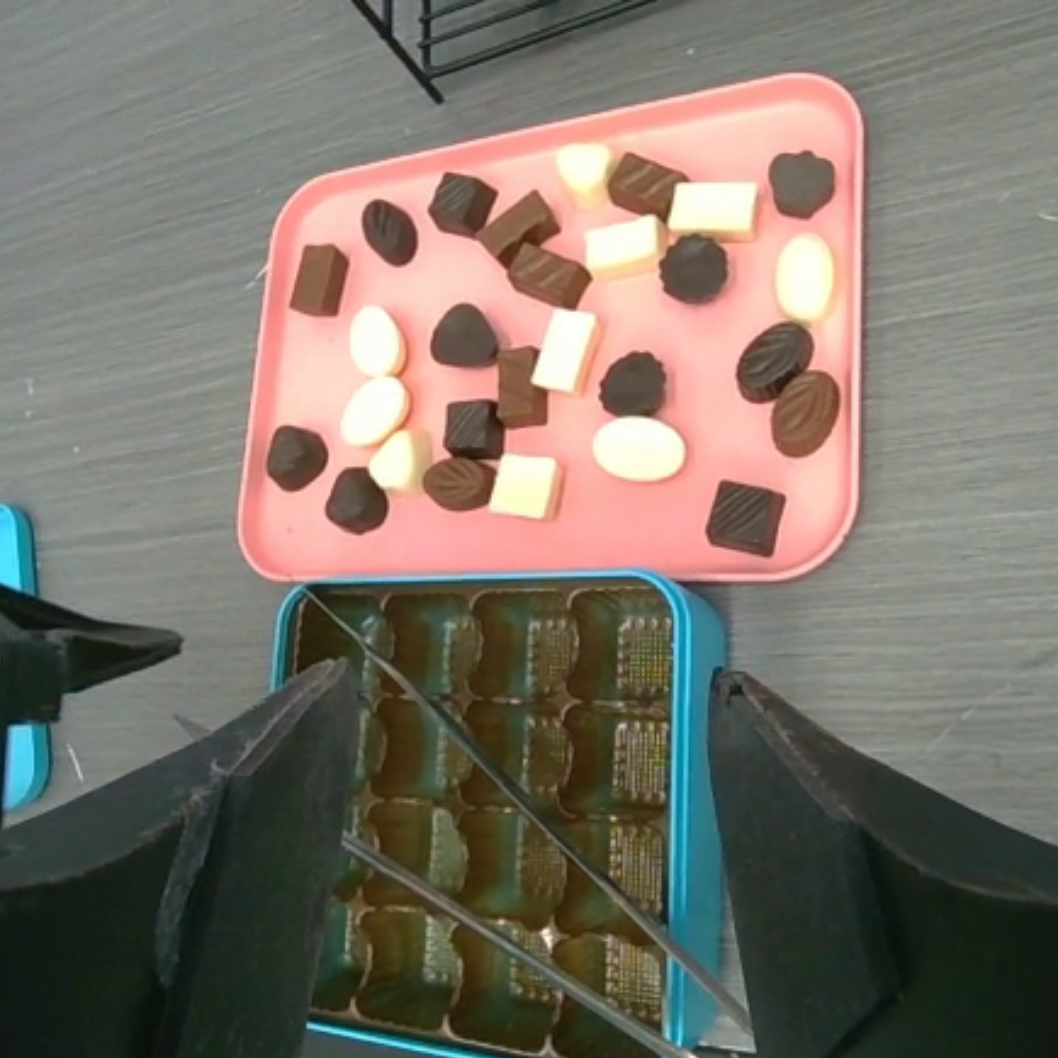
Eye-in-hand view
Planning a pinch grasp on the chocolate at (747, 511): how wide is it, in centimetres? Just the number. 2.7
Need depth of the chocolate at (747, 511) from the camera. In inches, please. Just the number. 15.0
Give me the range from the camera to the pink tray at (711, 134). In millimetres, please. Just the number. 425
